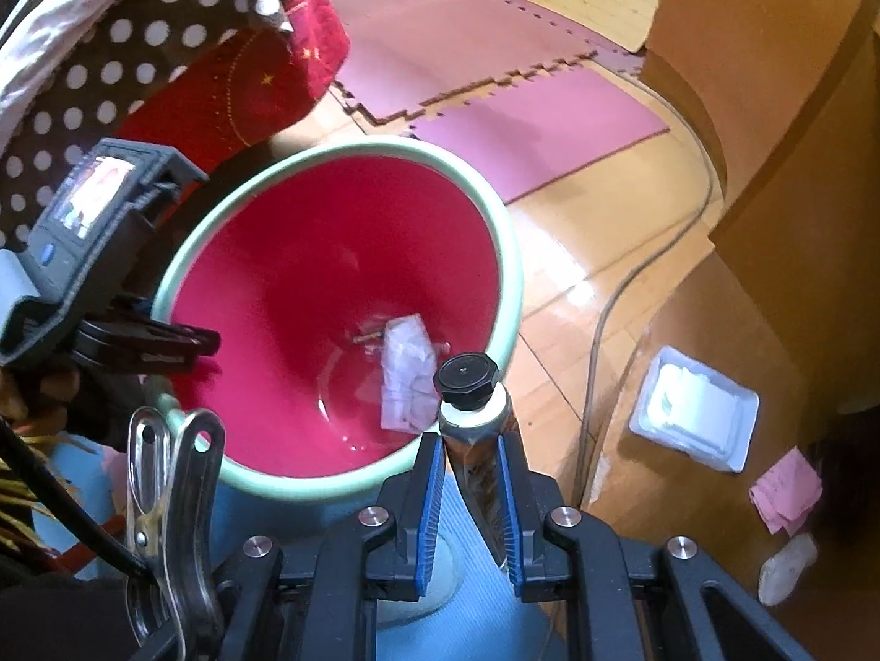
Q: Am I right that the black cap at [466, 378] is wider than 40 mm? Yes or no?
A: no
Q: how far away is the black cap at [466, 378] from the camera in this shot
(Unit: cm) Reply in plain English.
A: The black cap at [466, 378] has a depth from the camera of 10.9 cm.
